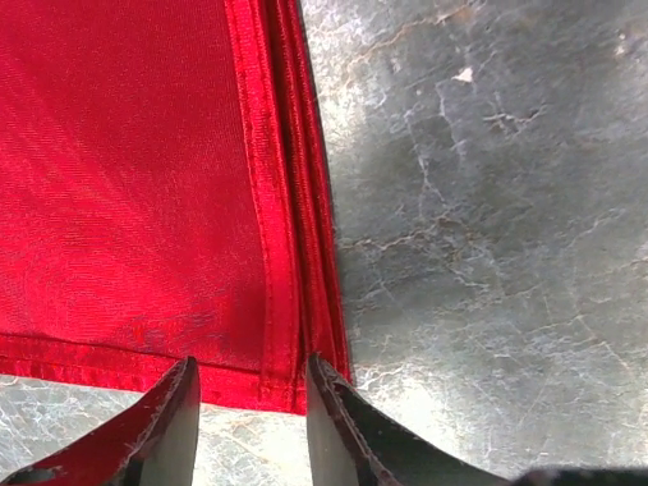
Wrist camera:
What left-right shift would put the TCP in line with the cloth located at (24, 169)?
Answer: Left by 0.069 m.
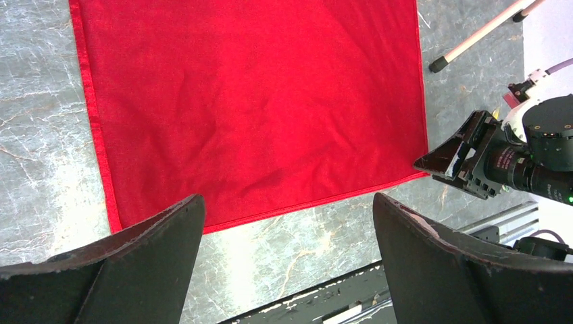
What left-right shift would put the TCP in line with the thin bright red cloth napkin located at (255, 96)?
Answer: Left by 0.038 m.
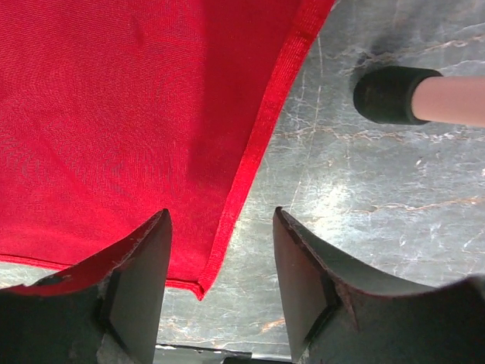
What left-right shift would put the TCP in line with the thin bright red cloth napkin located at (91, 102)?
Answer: Left by 0.053 m.
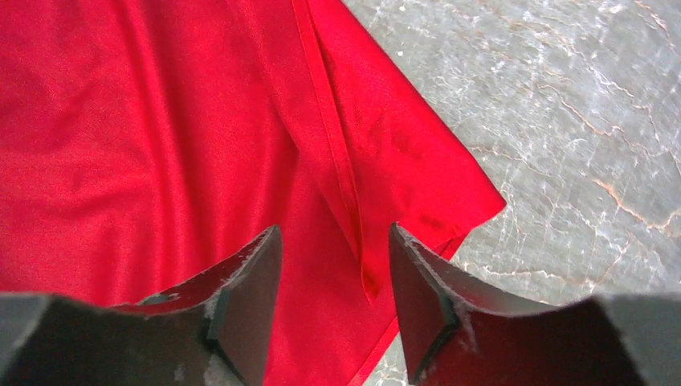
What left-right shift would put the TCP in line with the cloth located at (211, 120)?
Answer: Left by 0.066 m.
